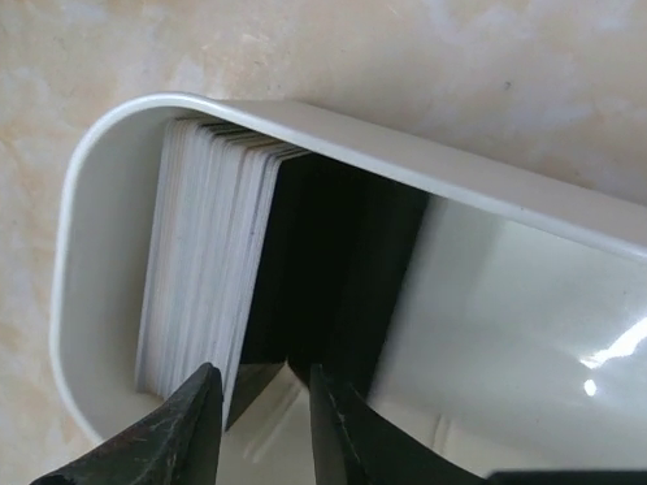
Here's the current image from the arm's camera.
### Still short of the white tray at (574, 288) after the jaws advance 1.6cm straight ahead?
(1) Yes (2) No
1

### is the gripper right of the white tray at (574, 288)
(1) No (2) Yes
1

